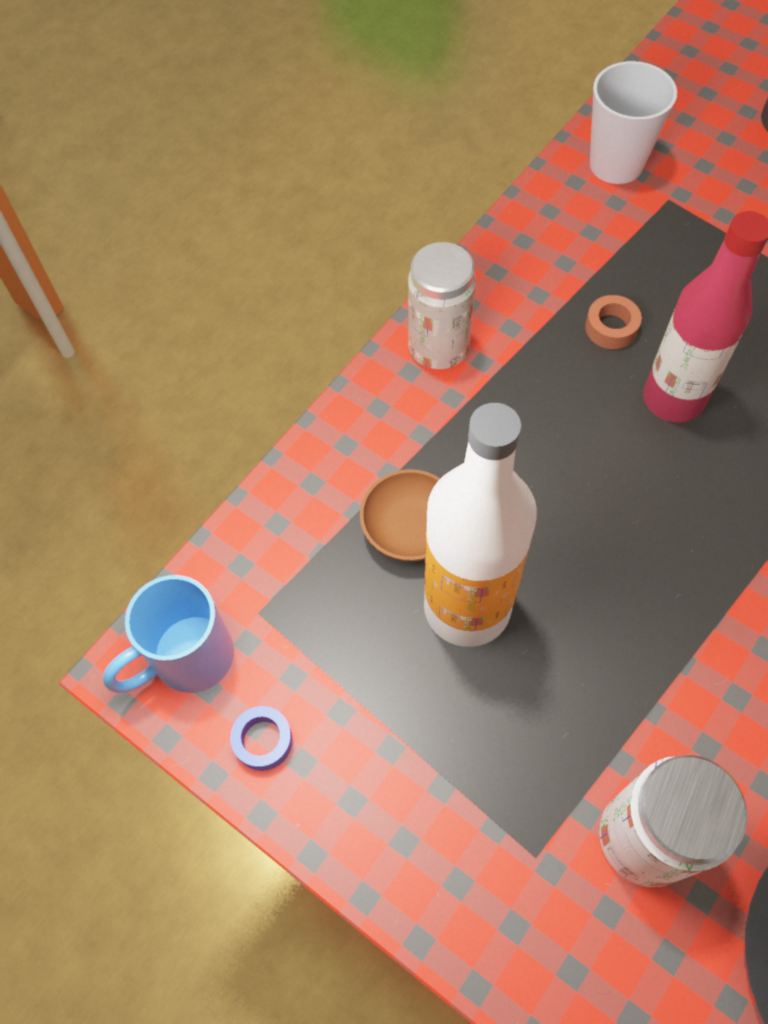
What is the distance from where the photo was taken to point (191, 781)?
2.541 feet

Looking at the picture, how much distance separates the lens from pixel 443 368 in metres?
0.938

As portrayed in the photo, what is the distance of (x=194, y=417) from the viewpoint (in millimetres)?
1992

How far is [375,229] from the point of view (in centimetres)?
220.6

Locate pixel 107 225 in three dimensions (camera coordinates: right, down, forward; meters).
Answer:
(-0.645, -0.668, 2.231)

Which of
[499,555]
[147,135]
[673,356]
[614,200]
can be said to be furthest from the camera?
[147,135]

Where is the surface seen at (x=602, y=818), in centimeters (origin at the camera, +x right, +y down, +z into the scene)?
(17.0, 23.8, 74.3)

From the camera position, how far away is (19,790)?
5.458ft

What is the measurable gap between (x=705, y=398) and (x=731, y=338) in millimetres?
96

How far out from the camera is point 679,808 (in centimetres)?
61.8

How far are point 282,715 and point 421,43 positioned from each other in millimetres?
2198

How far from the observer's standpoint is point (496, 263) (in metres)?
1.002

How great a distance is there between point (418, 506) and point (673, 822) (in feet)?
1.196

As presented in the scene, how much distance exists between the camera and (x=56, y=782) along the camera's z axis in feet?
5.473

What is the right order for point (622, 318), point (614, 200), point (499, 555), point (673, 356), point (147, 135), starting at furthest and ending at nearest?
point (147, 135) → point (614, 200) → point (622, 318) → point (673, 356) → point (499, 555)

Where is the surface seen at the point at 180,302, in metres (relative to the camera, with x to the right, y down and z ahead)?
(-0.452, -0.465, 2.126)

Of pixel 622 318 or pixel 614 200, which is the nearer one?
pixel 622 318

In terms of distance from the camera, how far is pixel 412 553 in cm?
85.0

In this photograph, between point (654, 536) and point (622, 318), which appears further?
point (622, 318)

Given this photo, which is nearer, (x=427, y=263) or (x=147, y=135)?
(x=427, y=263)

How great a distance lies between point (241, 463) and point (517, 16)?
1.481m

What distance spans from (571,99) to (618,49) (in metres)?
0.223

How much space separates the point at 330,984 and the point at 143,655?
3.339 feet
